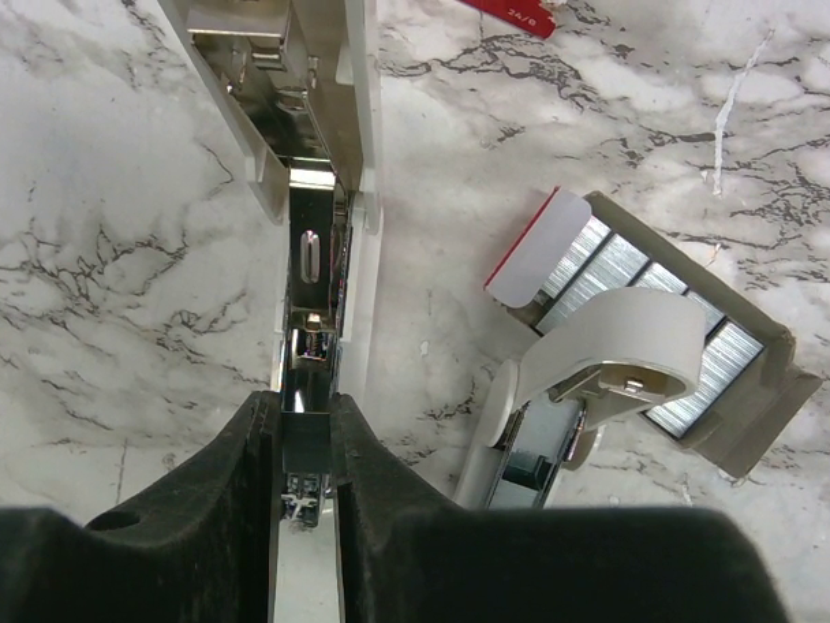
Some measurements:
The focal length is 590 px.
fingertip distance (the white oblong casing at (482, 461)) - 0.062 m
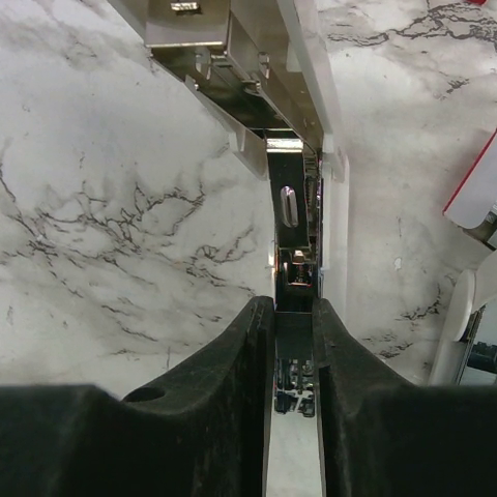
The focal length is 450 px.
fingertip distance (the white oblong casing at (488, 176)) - 0.076 m
